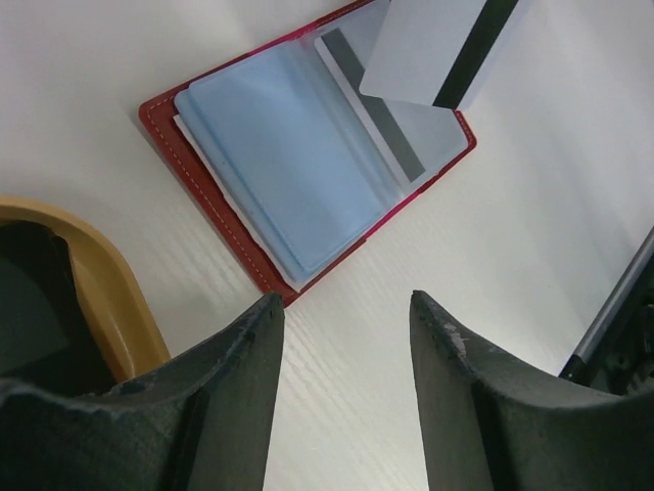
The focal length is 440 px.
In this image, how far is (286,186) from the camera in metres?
0.201

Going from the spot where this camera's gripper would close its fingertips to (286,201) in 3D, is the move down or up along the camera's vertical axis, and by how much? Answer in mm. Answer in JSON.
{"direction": "up", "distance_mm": 39}

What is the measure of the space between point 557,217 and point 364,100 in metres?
0.171

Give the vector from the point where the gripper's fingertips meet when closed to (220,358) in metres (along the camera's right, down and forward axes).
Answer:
(-0.028, 0.004, -0.059)

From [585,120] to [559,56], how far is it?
2.02 inches

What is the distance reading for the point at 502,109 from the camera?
284 millimetres

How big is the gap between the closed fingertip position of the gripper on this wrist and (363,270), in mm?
79

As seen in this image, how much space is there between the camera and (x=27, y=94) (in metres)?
0.168

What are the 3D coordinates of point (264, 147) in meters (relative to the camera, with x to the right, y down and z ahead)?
(-0.028, -0.043, 0.197)

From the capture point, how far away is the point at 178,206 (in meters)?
0.189

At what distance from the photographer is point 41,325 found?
14.5cm

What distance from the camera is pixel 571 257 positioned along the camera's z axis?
0.999 feet

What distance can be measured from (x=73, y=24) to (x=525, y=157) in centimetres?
26.1

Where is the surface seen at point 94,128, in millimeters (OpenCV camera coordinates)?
(-91, -46, 177)

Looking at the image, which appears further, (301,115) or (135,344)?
(301,115)

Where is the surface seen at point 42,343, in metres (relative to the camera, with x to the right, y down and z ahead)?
(-0.090, 0.031, 0.144)

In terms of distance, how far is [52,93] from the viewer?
172 mm

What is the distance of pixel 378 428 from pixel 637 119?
13.42 inches

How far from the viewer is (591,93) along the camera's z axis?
0.332 metres

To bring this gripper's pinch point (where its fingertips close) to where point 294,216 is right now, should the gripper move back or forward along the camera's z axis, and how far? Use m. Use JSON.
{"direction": "forward", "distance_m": 0.053}

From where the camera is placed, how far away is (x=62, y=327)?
15.0cm

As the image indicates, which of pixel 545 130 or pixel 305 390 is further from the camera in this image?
pixel 545 130

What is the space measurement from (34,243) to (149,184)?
4.9cm

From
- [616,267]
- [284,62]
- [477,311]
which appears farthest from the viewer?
[616,267]

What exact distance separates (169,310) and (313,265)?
64 mm

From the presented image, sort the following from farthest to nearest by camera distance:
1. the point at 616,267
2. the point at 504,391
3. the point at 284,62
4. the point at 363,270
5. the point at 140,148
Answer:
1. the point at 616,267
2. the point at 363,270
3. the point at 284,62
4. the point at 140,148
5. the point at 504,391
